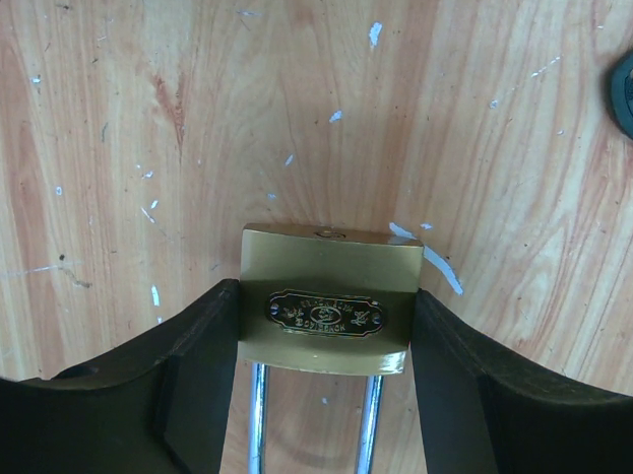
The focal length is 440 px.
| proximity winner the wooden table @ 93,143 vs the brass padlock @ 329,270 | the brass padlock |
| camera-to-pixel 406,383 distance | 16.3 cm |
| pixel 323,339 depth from viewpoint | 13.8 cm |
| pixel 468,378 or pixel 119,71 in front | pixel 468,378 |
| pixel 161,44 camera depth | 14.3 cm |
| pixel 265,336 depth from viewpoint | 13.8 cm |
